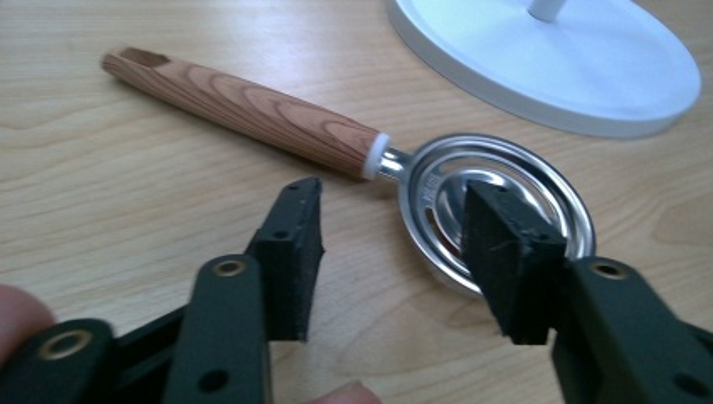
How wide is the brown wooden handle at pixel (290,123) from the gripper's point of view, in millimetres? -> 19
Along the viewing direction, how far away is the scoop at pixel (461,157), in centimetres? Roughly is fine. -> 15
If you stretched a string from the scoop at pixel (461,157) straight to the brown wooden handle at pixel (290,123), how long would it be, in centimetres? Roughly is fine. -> 7
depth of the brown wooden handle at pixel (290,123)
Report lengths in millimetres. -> 133
